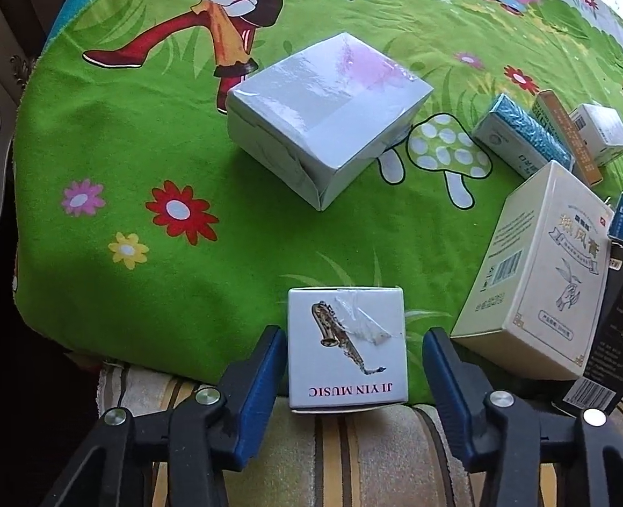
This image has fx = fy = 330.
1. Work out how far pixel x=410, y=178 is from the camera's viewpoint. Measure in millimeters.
approx. 172mm
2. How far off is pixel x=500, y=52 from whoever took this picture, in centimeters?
approx. 23.0cm
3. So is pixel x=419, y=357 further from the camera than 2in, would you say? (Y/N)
Y
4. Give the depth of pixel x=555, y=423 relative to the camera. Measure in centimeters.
approx. 6.0cm
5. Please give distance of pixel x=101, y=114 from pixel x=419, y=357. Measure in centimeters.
approx. 20.0cm
